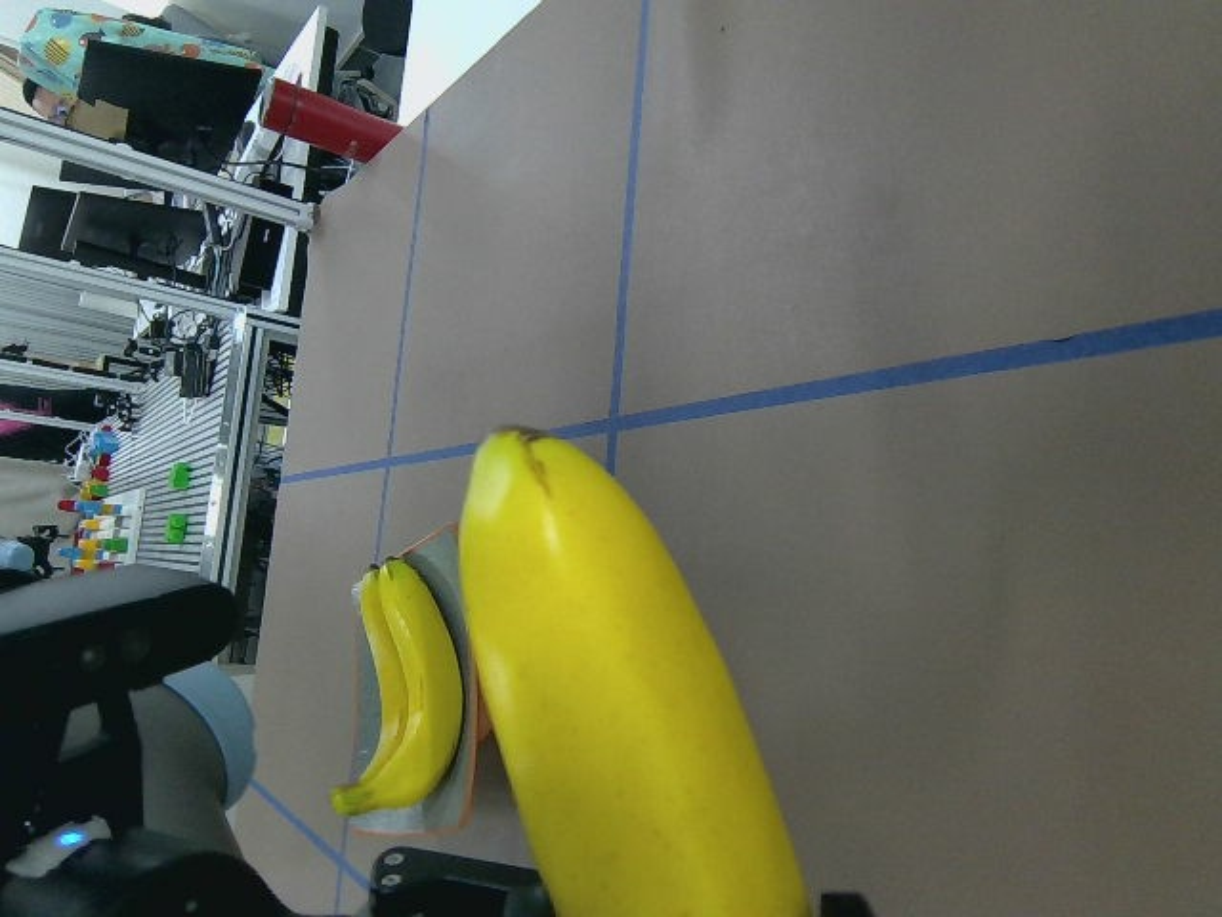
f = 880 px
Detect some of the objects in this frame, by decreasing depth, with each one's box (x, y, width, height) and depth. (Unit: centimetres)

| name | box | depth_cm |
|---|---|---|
| green block | [164, 514, 23, 30] | 190.1 |
| red cylinder | [262, 78, 141, 84] | 112.8 |

